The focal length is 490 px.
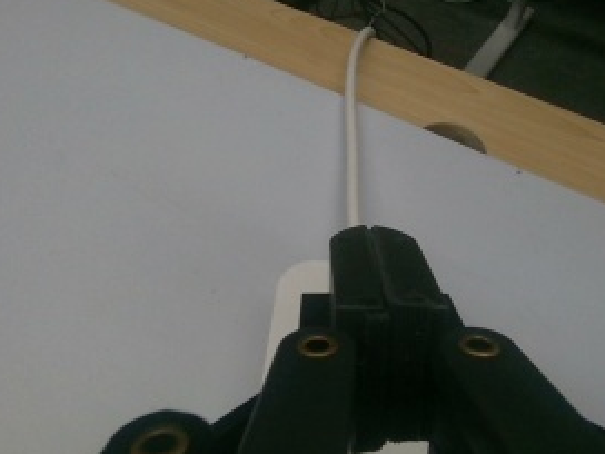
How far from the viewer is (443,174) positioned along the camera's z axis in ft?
0.92

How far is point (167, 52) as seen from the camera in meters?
0.34

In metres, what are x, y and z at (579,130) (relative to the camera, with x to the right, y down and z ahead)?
(0.192, -0.067, 0.329)

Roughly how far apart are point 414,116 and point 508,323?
0.520 ft

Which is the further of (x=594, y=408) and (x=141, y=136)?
(x=141, y=136)

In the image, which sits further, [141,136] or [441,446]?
[141,136]

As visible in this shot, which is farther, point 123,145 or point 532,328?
point 123,145

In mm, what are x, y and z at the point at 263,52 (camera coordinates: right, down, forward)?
(-28, -125, 349)

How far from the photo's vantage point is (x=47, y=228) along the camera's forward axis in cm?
25.5

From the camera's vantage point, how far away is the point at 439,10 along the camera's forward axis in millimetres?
1581

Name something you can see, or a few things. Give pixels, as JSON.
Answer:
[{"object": "cord", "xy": [354, 136]}]

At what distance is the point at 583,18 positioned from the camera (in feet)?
5.24

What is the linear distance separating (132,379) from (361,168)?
0.540 feet

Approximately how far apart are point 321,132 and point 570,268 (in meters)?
0.16

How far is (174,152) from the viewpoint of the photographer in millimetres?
287

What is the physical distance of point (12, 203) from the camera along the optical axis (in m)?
0.26

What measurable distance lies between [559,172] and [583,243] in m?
0.06

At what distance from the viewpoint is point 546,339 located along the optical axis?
0.23 meters
